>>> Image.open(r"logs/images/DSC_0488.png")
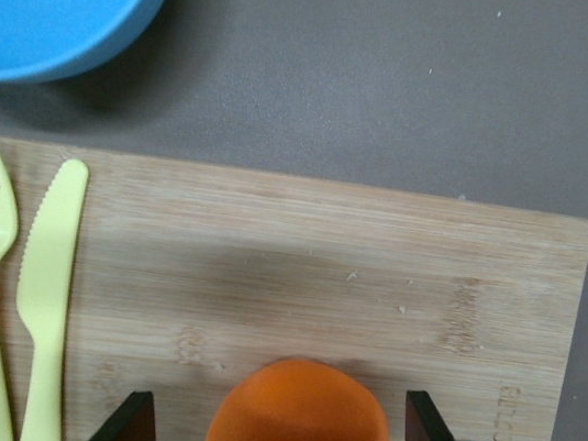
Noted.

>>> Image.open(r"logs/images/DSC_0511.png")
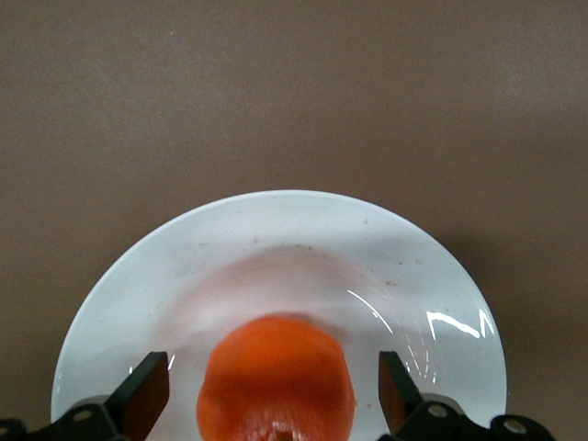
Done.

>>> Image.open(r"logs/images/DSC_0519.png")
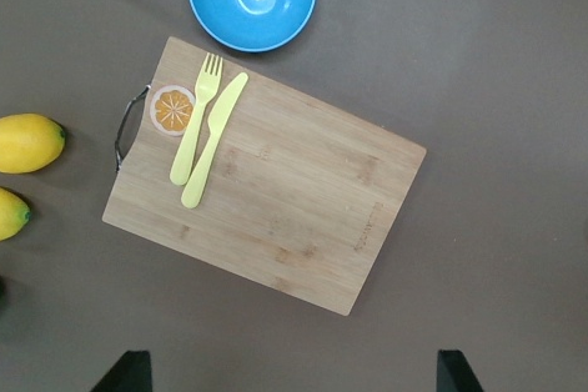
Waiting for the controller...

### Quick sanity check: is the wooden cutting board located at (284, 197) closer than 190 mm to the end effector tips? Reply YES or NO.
NO.

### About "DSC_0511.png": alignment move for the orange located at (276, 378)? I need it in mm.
Right by 2 mm; down by 5 mm.

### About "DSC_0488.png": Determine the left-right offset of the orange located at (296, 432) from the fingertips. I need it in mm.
Right by 6 mm.

